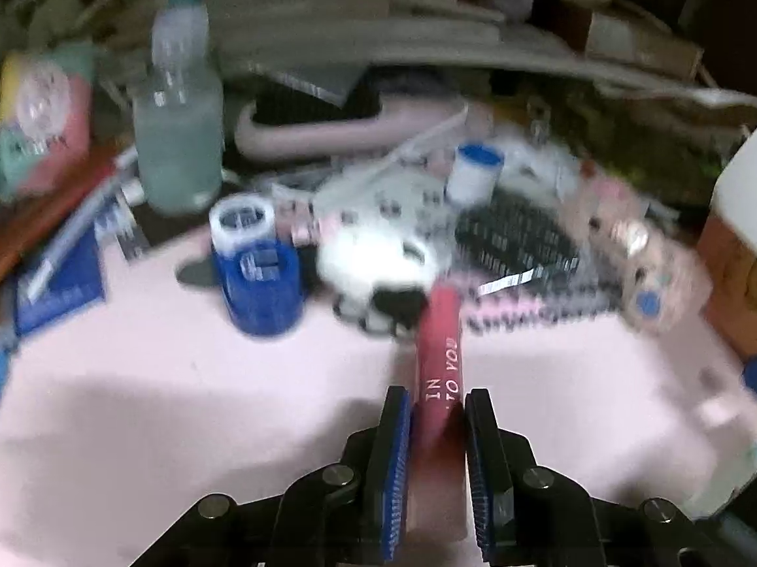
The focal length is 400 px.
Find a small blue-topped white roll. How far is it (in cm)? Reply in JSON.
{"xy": [476, 169], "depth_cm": 21.7}
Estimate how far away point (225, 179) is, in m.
0.205
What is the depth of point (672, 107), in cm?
30.8
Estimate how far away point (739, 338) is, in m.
0.208
